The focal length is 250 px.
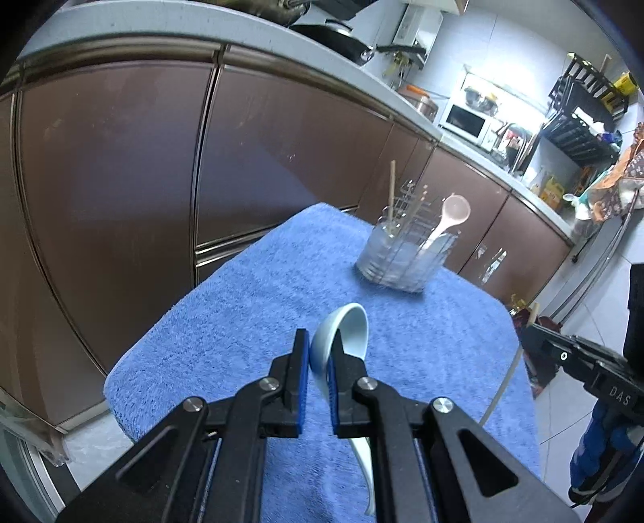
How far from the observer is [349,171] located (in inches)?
24.39

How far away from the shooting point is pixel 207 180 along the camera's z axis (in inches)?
12.87

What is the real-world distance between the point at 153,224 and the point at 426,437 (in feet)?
1.246

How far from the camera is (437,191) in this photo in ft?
3.703

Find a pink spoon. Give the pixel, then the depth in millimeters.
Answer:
(455, 211), 369 millimeters

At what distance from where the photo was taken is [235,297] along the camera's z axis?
297 mm

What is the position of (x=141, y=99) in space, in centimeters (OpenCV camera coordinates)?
(-19.9, -19.1, 17.1)

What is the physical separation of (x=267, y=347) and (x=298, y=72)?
1.326ft

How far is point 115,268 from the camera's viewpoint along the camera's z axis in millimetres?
275

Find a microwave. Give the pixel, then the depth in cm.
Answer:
(464, 118), 124.6 cm

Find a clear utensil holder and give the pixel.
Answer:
(402, 258)

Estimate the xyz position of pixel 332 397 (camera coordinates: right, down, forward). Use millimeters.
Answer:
(5, 44, 77)

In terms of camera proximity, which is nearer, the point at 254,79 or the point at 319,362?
the point at 319,362

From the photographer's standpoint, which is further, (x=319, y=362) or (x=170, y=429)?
(x=319, y=362)

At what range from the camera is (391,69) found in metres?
1.202

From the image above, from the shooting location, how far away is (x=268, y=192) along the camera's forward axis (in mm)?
448

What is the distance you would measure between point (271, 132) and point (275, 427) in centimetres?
40.8

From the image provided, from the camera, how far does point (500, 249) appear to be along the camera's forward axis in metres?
1.003

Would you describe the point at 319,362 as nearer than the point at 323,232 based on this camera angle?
Yes

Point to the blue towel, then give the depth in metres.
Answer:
(249, 297), 0.304 metres

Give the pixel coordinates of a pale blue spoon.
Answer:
(346, 326)

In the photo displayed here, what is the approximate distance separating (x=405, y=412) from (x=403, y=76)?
202.8 centimetres
